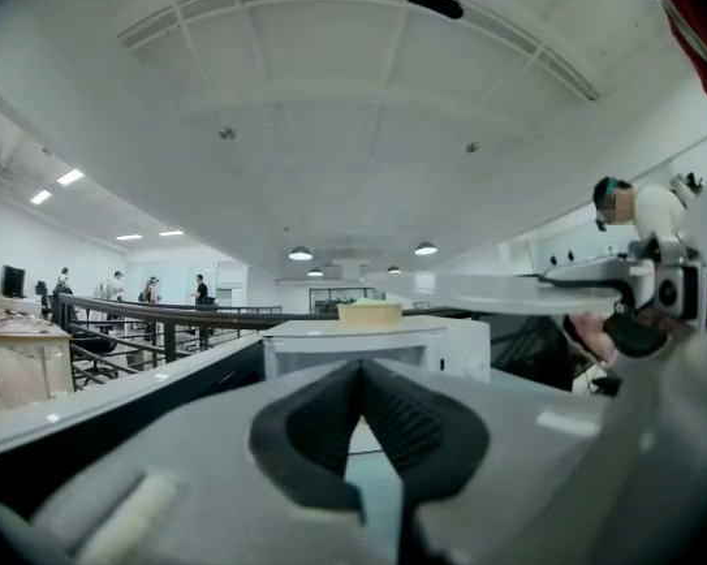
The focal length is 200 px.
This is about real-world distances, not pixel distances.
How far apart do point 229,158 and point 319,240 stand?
3.16m

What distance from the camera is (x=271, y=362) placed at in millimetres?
315

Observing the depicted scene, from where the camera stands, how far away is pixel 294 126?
224.1 centimetres

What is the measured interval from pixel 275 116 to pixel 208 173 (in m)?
1.41

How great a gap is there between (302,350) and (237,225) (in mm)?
4204

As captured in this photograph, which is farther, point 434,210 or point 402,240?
point 402,240

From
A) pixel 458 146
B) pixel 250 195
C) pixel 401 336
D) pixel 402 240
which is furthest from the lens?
pixel 402 240

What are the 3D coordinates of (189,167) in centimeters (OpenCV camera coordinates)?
(-238.3, -161.5, 205.9)

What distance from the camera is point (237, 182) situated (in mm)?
3055

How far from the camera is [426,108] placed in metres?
1.97

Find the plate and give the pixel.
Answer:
(501, 292)

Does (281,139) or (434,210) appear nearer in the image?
(281,139)

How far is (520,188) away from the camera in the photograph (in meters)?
2.53

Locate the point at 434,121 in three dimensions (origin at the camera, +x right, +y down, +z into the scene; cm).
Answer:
(115.9, -225.8, 215.0)

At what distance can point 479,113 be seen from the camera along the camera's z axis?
6.188 feet

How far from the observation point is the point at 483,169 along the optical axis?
2907 mm

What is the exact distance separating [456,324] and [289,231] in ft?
16.59

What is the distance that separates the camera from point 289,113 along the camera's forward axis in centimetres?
203.2
